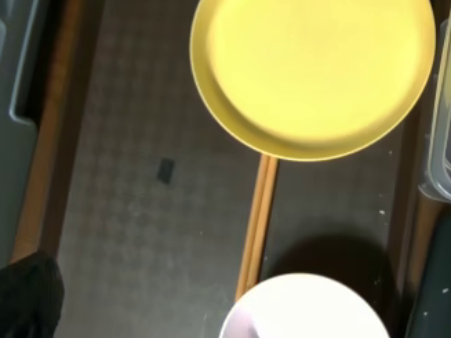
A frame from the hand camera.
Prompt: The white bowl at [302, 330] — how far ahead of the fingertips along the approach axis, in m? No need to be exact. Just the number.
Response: 0.17

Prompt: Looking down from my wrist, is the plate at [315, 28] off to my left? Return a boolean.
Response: false

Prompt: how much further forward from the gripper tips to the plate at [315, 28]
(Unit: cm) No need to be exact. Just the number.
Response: 29

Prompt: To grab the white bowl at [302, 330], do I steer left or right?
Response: right

